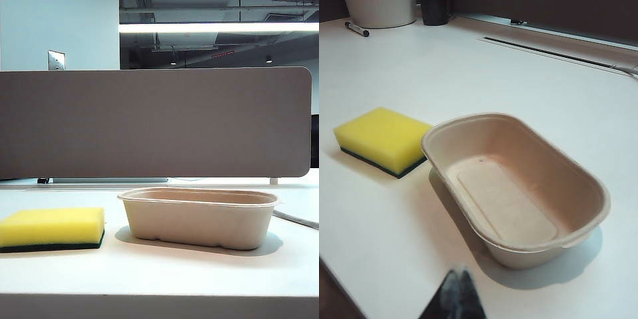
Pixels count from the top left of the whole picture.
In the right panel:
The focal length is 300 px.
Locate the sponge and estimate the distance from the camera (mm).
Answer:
(383,140), 342 mm

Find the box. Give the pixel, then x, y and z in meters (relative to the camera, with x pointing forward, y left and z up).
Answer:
(516, 188), at (0.312, -0.039, -0.030)

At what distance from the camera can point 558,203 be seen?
28.2 centimetres

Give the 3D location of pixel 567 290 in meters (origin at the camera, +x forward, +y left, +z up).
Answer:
(0.223, -0.066, -0.097)

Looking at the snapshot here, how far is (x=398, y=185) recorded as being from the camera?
32.4 cm

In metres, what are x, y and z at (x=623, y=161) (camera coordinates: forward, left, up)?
(0.345, -0.166, -0.003)

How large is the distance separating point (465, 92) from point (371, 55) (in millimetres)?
301

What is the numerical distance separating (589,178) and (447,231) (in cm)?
13.1

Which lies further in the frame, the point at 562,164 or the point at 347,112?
the point at 347,112

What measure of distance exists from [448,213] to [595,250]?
13.3 centimetres

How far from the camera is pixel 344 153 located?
0.375m

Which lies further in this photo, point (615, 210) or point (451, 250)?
point (615, 210)

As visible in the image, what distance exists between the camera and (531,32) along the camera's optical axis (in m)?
0.812

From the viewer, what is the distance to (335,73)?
0.596 metres

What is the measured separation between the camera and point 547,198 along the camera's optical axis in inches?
11.54

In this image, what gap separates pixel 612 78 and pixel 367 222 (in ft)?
1.572

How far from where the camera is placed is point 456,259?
0.247m

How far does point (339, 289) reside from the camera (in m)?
0.234

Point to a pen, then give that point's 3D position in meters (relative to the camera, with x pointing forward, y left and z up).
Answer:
[357, 30], at (0.834, 0.330, 0.352)
